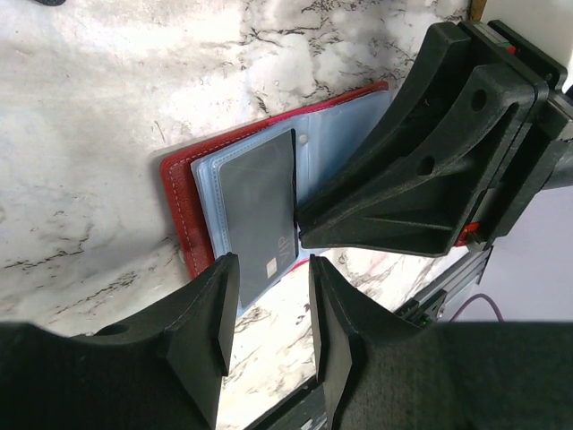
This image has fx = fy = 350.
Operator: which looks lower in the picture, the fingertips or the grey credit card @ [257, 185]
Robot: The fingertips
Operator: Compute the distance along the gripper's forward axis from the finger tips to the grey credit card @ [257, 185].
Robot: 4.0 cm
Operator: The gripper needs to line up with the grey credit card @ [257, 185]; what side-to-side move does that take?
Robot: Left by 0.9 cm
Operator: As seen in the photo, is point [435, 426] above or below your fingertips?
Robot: Below
